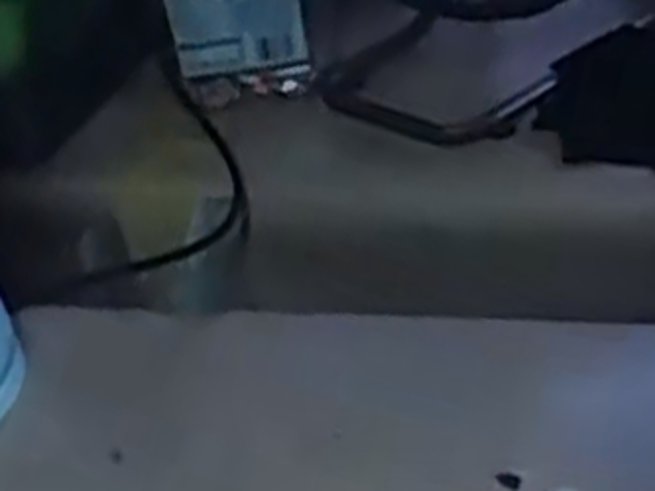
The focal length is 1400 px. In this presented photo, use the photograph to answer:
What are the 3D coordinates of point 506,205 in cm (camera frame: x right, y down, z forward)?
(10.7, -2.4, 84.1)

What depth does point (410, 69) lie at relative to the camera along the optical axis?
3.474ft

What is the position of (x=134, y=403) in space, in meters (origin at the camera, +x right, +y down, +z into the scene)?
(-0.096, 0.079, 0.691)

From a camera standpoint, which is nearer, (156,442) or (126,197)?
(156,442)

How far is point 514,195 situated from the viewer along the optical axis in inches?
33.17

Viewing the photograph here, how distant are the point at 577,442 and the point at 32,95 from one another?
1.683ft

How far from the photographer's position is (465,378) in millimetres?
650

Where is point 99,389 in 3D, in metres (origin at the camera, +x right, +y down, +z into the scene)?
(-0.114, 0.072, 0.695)

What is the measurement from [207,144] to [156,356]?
27.8cm

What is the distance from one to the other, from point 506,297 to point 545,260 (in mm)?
33

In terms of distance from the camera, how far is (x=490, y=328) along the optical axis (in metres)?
0.69

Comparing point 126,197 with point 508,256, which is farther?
point 126,197

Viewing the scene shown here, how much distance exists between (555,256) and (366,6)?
0.978 feet

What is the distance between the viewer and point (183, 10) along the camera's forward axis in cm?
97.2

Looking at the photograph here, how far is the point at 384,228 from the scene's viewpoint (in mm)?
868

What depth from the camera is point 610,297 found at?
2.728 ft

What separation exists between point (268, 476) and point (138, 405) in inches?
3.43

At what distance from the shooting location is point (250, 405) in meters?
0.68

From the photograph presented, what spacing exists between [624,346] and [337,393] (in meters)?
0.14

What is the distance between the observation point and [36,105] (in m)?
0.97

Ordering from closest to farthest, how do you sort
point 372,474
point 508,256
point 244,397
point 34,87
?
point 372,474 < point 244,397 < point 508,256 < point 34,87

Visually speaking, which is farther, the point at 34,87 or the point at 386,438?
the point at 34,87

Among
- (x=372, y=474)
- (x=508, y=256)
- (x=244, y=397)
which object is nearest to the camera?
(x=372, y=474)
